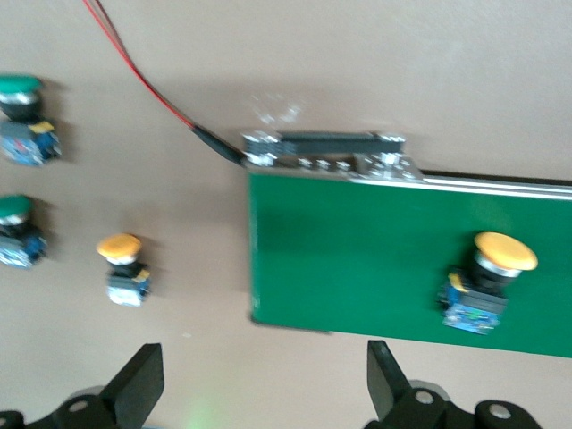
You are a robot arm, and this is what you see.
For the arm to point straight at the yellow-capped button at x=501, y=249, its up/down shift in the gripper's own frame is 3.2 cm up.
The end effector reaches the green button at x=21, y=80 with its fingertips after moving 22.8 cm left, 17.1 cm up and 15.6 cm forward.
Projected onto the approach axis, the distance from the fingertips to the yellow-capped button at x=501, y=249 comes to 8.9 cm.
